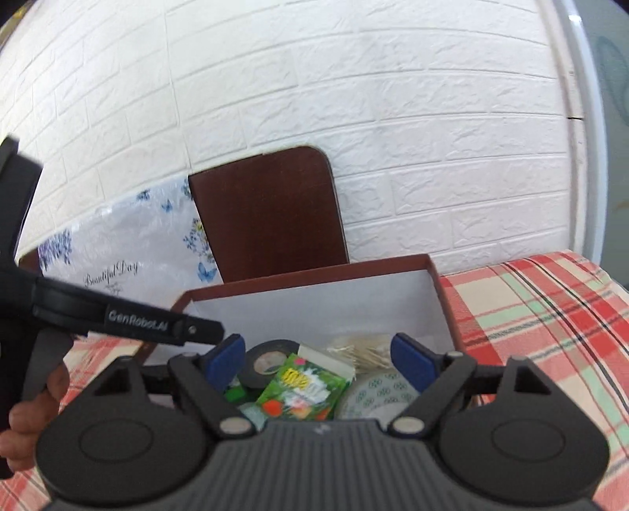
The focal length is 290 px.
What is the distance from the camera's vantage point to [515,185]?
41.2 centimetres

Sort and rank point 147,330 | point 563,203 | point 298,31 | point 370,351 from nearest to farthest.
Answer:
point 147,330 < point 370,351 < point 298,31 < point 563,203

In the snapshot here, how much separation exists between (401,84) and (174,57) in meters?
0.359

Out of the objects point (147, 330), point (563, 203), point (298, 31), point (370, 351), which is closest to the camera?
point (147, 330)

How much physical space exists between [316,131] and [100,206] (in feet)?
1.369

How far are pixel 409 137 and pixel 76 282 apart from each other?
2.263ft

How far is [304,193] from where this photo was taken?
408 millimetres

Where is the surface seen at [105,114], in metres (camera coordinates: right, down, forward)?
(-0.385, -0.279, 0.356)

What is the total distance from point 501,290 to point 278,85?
1.405 feet

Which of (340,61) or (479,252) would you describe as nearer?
(340,61)

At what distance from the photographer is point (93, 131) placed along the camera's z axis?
1.200 feet

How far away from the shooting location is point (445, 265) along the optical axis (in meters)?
0.473

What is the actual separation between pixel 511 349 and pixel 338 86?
0.409m

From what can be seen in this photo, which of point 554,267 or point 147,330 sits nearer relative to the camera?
point 147,330

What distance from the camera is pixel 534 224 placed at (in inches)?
17.23

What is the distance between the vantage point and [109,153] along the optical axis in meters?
0.386

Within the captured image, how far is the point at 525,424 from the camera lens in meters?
0.048

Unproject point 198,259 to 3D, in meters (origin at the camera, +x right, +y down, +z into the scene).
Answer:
(-0.199, -0.020, 0.444)

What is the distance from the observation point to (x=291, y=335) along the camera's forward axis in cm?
33.7

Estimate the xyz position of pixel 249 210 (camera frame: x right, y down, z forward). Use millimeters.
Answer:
(-107, -90, 417)

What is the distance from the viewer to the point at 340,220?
42.2 centimetres

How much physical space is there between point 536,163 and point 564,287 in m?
0.235
